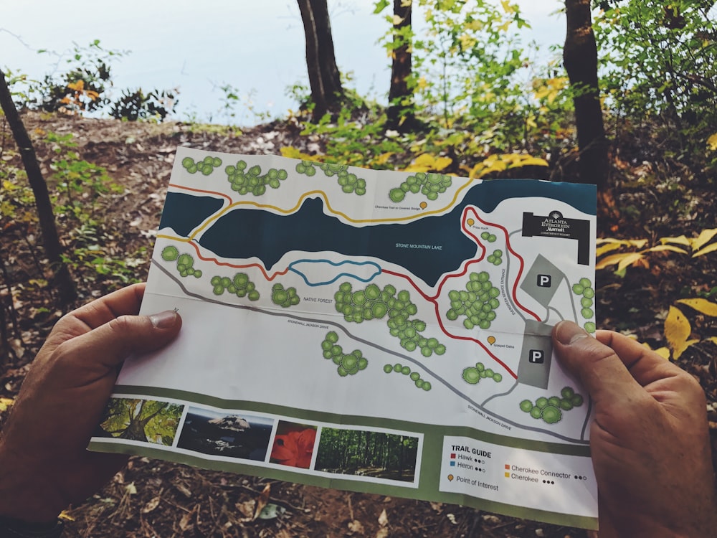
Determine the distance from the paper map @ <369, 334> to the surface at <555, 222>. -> 13.2 cm
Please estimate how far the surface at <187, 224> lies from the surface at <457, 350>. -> 18.5 cm
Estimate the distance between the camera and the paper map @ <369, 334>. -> 30.5 cm
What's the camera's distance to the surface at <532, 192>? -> 31.3 cm
